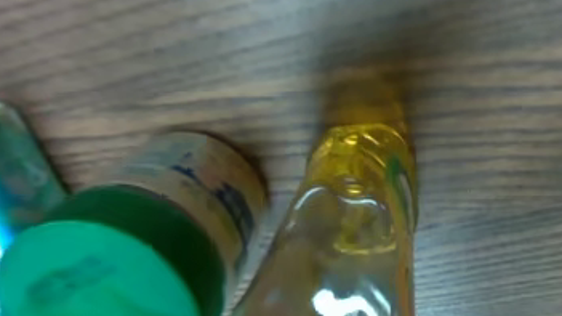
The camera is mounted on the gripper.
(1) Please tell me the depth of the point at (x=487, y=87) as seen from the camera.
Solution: Approx. 194 mm.
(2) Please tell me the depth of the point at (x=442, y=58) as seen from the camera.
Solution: Approx. 194 mm.
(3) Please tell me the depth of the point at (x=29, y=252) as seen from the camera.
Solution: Approx. 164 mm.
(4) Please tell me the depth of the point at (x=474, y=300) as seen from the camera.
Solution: Approx. 229 mm.
